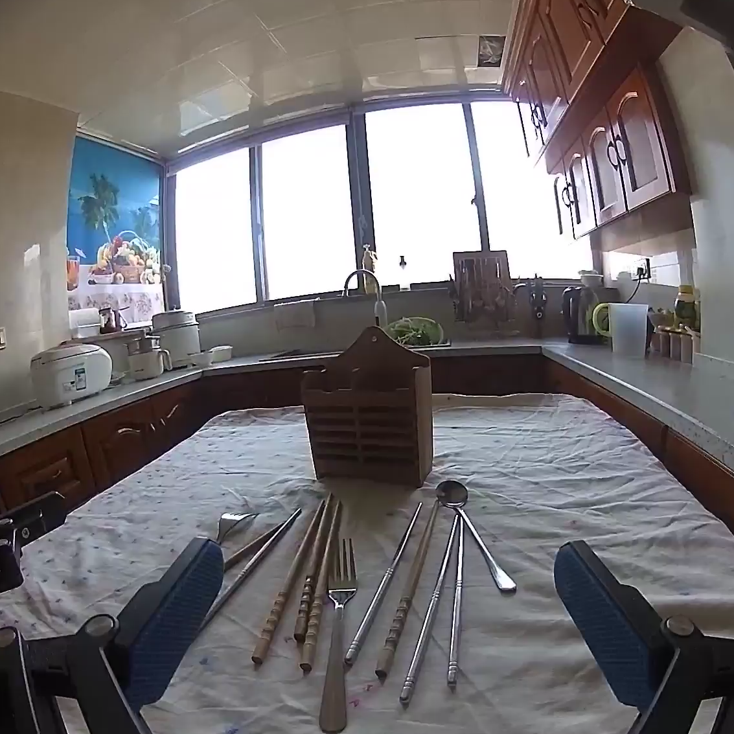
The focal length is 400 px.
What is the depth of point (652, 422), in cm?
56.2
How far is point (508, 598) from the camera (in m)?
0.260
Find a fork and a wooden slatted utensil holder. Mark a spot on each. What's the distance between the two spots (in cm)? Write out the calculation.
Fork: at (343, 564), depth: about 32.2 cm
Wooden slatted utensil holder: at (368, 403), depth: about 45.9 cm
Difference across the image: about 14.3 cm
Depth difference = 45.9 - 32.2 = 13.7 cm
Total distance = sqrt(difference across the image^2 + depth difference^2) = sqrt(14.3^2 + 13.7^2) = 19.8 cm
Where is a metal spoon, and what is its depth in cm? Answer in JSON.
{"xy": [451, 494], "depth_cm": 42.1}
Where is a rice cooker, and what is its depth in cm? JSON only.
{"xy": [66, 374], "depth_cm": 109.3}
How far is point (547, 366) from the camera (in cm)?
132.5
